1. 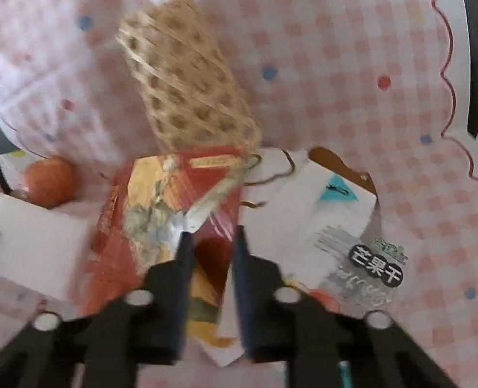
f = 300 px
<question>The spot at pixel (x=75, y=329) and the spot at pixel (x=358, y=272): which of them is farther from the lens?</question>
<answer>spot at pixel (x=358, y=272)</answer>
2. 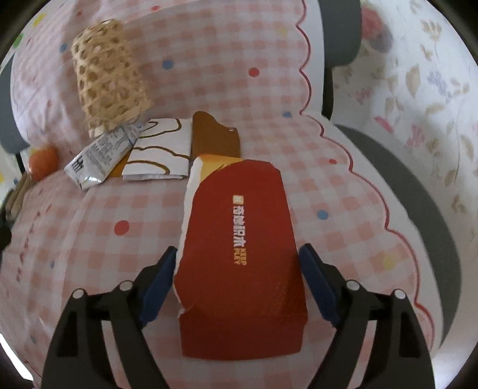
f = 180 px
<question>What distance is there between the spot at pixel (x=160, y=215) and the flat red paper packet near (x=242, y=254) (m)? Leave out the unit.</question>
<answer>0.073</answer>
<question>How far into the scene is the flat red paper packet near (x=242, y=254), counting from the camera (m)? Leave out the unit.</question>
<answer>0.107</answer>
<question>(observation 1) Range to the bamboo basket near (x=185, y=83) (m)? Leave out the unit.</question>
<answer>0.198</answer>
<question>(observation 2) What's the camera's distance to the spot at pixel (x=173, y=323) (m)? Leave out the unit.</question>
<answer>0.087</answer>
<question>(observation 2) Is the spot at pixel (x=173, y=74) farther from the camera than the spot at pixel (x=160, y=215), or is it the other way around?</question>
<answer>spot at pixel (x=173, y=74)</answer>
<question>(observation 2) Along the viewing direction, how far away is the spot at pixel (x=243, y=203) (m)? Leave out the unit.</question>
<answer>0.132</answer>
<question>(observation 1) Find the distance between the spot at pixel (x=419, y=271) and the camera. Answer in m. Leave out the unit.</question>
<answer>0.183</answer>
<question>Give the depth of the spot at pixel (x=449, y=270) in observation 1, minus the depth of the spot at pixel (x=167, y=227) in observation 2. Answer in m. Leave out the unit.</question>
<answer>0.044</answer>
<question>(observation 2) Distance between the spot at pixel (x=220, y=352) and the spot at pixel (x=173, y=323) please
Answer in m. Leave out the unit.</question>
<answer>0.033</answer>
